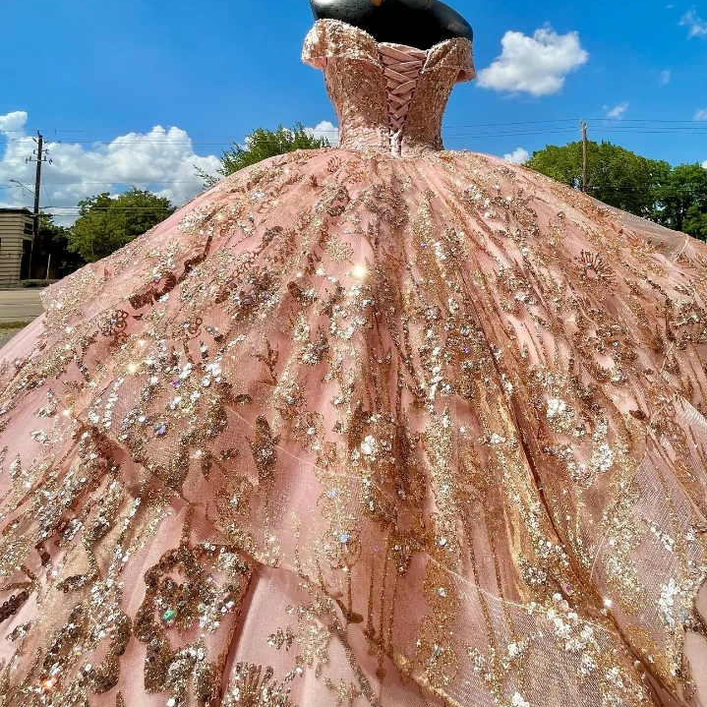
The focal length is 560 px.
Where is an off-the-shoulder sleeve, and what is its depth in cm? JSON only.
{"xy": [337, 43], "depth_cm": 128.9}
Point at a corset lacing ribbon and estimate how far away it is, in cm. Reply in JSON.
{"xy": [399, 87], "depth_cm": 132.2}
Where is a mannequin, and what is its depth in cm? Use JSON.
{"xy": [391, 12], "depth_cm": 132.2}
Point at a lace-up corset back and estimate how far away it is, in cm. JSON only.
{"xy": [385, 87], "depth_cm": 131.5}
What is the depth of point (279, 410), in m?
0.798
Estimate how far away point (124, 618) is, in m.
0.696
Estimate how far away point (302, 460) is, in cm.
76.7
